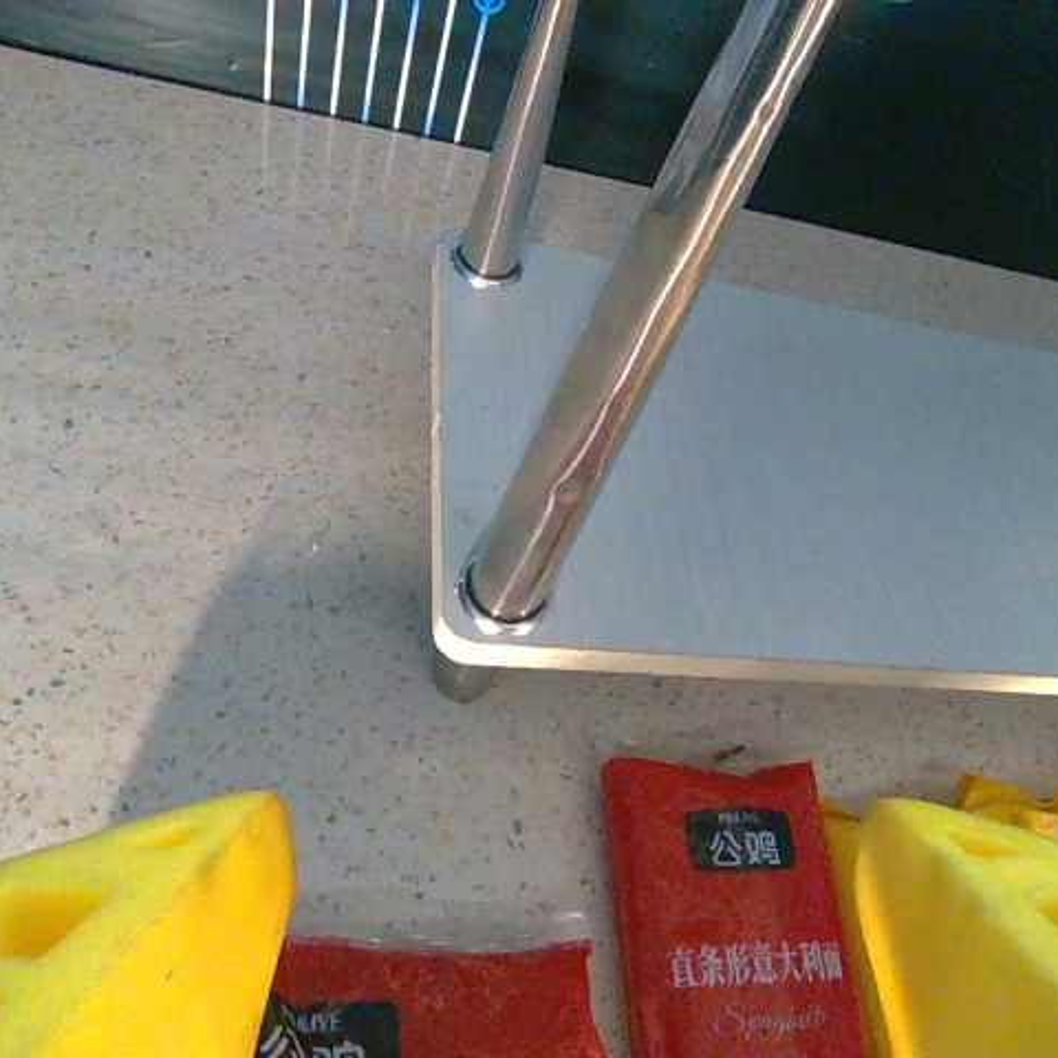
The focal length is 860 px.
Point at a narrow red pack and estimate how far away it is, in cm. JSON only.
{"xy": [739, 968], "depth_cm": 26.9}
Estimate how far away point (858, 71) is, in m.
0.516
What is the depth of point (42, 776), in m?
0.265
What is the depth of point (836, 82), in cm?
51.9
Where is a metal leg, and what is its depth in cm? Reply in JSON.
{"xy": [719, 153], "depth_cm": 14.3}
